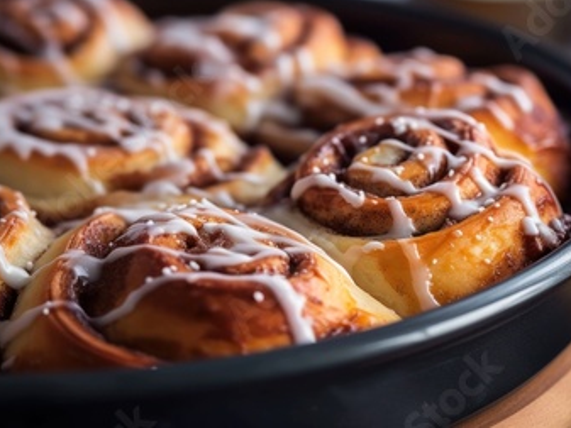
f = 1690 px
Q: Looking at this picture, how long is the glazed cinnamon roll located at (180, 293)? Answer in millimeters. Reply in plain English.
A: I make the glazed cinnamon roll located at (180, 293) about 77 millimeters.
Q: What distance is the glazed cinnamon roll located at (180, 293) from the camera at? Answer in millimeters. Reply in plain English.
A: The glazed cinnamon roll located at (180, 293) sits about 338 millimeters away.
